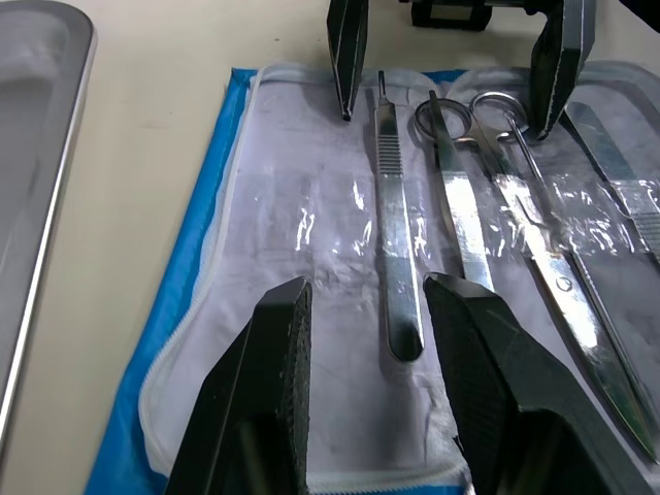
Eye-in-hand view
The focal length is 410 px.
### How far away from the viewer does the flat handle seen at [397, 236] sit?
The depth is 5.0 inches.

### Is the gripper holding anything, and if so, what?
Nothing that can be seen

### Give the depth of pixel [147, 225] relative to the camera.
5.6 inches.

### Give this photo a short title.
Metal instruments on a clear-pocketed case

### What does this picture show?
Black gripper jaws are over a blue-edged case with clear plastic pockets and several shiny metal instruments, with a metal tray off to the left.

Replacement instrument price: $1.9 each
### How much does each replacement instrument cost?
Each one costs $1.9.

